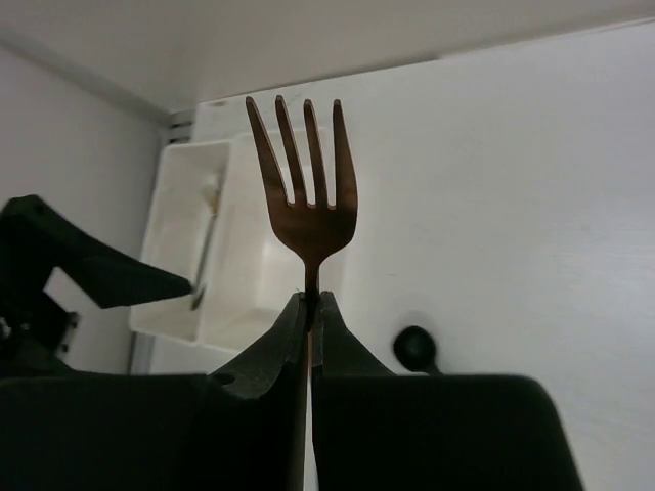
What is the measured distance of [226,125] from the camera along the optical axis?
66.0 cm

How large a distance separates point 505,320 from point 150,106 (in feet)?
2.273

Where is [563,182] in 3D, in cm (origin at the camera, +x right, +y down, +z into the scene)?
(23.6, -6.7, 40.5)

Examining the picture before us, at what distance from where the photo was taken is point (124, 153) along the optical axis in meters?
0.751

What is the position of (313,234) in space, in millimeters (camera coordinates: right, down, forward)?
(-5, -4, 125)

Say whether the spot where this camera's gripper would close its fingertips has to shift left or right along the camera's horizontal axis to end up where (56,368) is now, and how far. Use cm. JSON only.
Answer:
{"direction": "left", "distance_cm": 16.0}

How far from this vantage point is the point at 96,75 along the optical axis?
2.114 feet

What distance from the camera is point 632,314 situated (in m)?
0.359

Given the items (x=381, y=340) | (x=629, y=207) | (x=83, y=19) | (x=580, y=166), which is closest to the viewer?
(x=629, y=207)

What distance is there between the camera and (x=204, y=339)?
1.568ft

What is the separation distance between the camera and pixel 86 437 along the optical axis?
0.101 ft

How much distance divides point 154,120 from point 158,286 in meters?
0.616

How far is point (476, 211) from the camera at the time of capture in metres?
0.442

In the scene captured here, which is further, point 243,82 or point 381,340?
point 243,82

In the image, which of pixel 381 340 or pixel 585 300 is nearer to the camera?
pixel 585 300

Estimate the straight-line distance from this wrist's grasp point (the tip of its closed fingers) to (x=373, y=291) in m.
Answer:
0.342

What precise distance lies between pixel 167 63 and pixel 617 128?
0.577 m

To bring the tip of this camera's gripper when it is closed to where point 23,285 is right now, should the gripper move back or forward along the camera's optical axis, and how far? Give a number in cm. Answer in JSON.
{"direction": "forward", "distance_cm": 10.0}

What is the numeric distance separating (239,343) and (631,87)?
49.3 cm

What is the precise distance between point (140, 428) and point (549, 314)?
16.89 inches

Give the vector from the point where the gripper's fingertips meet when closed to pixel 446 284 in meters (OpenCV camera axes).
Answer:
(0.134, 0.021, 0.295)

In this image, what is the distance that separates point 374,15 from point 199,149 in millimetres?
288

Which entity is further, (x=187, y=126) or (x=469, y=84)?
(x=187, y=126)

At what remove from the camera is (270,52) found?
0.533 meters

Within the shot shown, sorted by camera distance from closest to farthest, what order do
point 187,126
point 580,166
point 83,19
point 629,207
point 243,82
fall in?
point 629,207 → point 580,166 → point 83,19 → point 243,82 → point 187,126

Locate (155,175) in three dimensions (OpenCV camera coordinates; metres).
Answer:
(-0.352, -0.147, 0.812)

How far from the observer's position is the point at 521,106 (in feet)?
1.436
